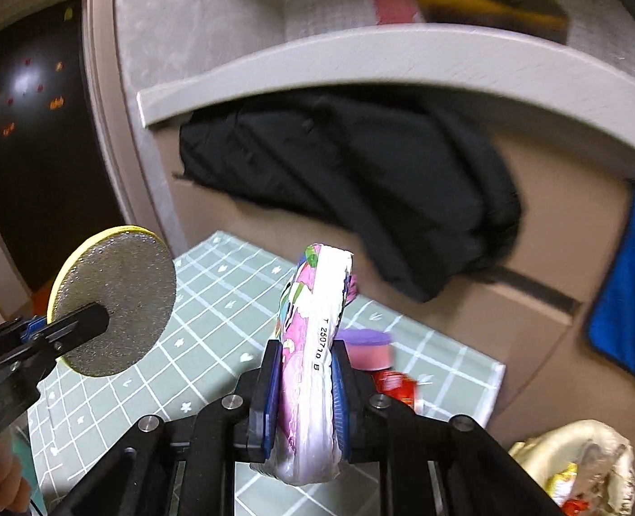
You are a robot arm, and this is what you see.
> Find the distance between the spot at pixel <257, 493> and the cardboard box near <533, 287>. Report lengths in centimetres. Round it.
34 cm.
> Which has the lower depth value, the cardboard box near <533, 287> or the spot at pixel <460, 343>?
The cardboard box near <533, 287>.
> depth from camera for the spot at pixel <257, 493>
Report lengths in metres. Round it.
0.18 m.
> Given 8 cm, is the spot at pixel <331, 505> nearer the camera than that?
Nope.
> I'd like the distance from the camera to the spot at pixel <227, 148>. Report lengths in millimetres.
415 mm.
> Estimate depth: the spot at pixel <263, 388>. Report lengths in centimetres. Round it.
8 cm.
